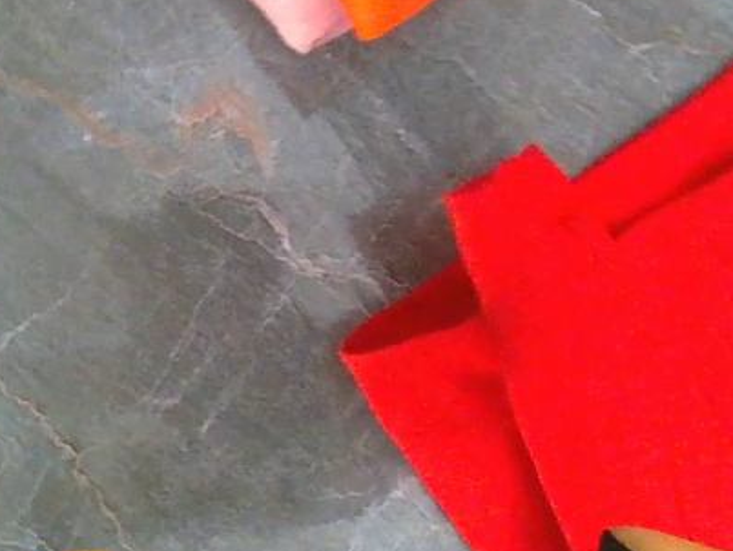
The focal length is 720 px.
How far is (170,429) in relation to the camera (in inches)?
5.30

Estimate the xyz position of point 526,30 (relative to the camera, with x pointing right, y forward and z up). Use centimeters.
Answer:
(3.2, 14.8, 5.0)

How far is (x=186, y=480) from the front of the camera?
135 mm

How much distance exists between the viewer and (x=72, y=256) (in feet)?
0.424

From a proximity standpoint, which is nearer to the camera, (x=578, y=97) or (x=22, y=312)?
(x=22, y=312)

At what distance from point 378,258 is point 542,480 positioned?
0.174 ft

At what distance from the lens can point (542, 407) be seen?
130 mm

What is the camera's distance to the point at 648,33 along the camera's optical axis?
0.154 m

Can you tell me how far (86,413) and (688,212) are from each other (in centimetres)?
12.9

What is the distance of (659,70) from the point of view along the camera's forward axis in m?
0.155

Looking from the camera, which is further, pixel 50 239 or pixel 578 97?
pixel 578 97

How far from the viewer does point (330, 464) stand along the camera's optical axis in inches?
5.59

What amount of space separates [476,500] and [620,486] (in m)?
0.028

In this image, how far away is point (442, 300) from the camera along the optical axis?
0.140 metres

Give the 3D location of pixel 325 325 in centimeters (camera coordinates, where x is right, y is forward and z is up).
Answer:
(-0.8, 14.1, -1.0)

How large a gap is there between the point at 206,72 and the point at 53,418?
0.070 m

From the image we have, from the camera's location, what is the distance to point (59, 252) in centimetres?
12.9

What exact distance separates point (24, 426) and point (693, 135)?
5.78 inches

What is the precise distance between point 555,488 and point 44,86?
119mm

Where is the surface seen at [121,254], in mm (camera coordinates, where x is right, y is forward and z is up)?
(-45, 131, 4)
